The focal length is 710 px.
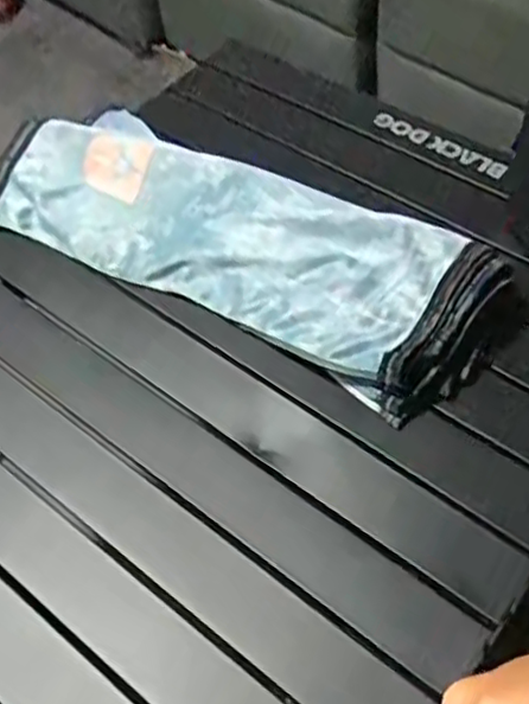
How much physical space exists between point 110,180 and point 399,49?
0.633 metres

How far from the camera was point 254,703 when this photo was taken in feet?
1.401

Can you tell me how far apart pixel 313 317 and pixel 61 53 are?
1.428 m

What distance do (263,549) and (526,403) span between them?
230mm

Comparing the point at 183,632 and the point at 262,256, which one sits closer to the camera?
the point at 183,632

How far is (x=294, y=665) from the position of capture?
0.442m

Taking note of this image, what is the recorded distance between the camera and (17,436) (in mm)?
568

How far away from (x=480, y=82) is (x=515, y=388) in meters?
0.686

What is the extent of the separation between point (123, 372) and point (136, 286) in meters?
0.088

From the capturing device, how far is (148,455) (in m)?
0.547

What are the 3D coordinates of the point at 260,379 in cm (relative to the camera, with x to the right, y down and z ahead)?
(-0.3, 2.3, 57.4)

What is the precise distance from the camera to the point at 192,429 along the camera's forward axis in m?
0.559

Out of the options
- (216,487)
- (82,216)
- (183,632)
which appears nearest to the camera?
(183,632)

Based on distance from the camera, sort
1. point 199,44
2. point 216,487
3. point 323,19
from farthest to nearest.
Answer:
1. point 199,44
2. point 323,19
3. point 216,487

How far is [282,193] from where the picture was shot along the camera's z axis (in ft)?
2.099

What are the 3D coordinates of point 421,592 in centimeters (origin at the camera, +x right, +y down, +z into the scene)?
(10.7, 16.3, 46.6)

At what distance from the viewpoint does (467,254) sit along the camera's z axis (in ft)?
1.840

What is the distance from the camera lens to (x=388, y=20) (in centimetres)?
109.5

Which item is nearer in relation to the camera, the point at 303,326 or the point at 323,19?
the point at 303,326

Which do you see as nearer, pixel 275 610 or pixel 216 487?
pixel 275 610

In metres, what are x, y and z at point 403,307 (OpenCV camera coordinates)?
(0.109, -0.035, 0.553)

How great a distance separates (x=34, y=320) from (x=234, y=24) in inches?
37.51

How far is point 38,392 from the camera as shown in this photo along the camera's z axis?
0.590 meters
